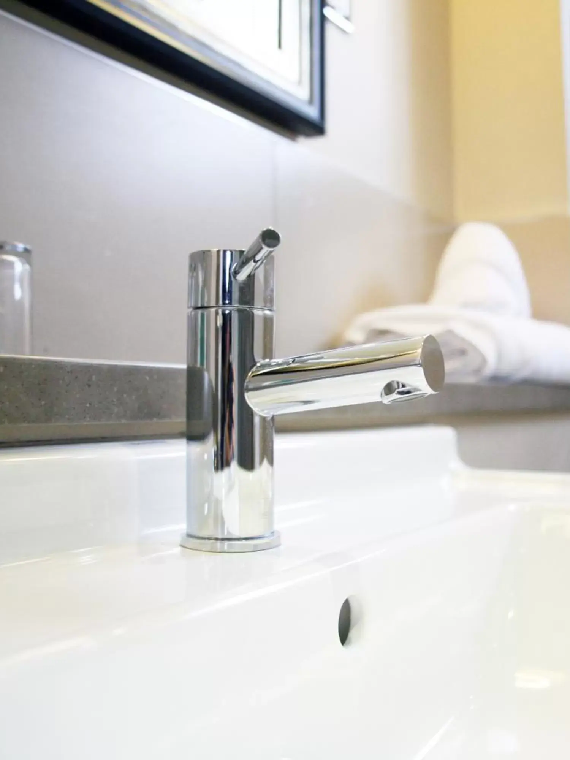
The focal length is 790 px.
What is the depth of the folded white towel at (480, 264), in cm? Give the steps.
Edges: (428, 300), (530, 300)
Actual span ~ 14.5 cm
Span in the image = 530 - 428 = 102 px
Depth = focal length * actual span / span in the image = 790 * 14.5 / 102 = 112.3 cm
